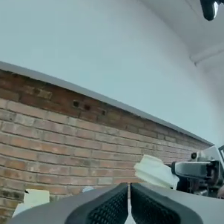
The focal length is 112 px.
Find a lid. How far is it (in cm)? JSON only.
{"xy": [155, 171], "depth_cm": 17.9}
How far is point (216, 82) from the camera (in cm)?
243.3
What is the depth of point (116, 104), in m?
0.716
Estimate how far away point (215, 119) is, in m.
2.019
